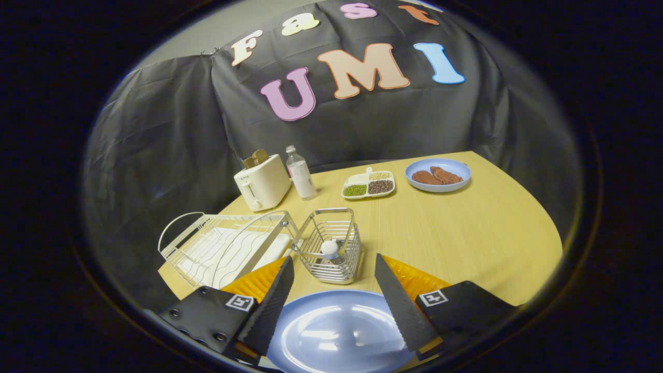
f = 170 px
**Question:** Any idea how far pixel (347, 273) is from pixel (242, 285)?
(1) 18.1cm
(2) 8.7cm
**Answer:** 1

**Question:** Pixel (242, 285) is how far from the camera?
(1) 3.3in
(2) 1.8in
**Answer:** 1

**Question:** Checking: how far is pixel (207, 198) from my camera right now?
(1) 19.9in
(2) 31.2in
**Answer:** 2

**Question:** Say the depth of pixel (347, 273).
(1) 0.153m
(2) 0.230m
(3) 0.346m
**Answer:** 2

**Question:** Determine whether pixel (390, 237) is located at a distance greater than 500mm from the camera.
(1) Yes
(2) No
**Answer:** 2

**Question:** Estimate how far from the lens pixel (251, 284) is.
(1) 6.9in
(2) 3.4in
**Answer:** 2

